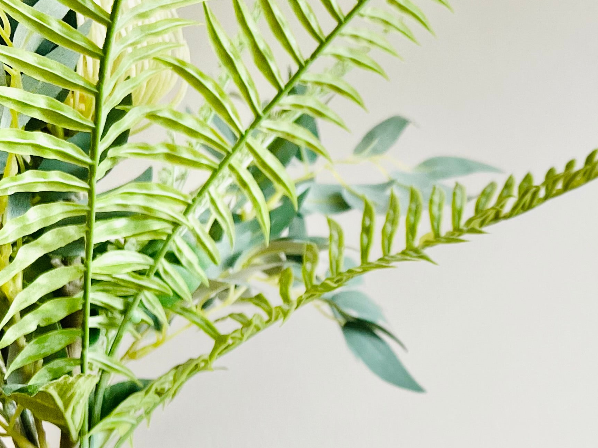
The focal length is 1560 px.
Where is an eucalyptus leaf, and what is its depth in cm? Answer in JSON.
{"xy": [450, 168], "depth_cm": 69.1}
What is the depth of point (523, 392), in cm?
83.8
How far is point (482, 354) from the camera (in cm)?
83.4
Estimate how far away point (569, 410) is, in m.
0.839
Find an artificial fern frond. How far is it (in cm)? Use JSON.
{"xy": [344, 274], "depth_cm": 55.5}
